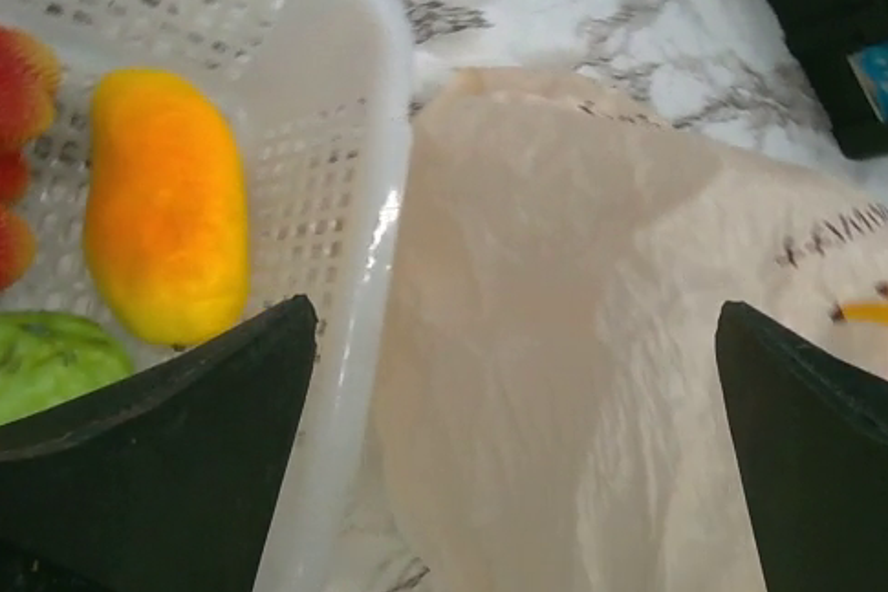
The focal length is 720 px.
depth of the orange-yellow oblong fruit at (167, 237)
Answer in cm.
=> roughly 27.2 cm
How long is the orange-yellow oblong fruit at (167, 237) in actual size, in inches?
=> roughly 4.4 in
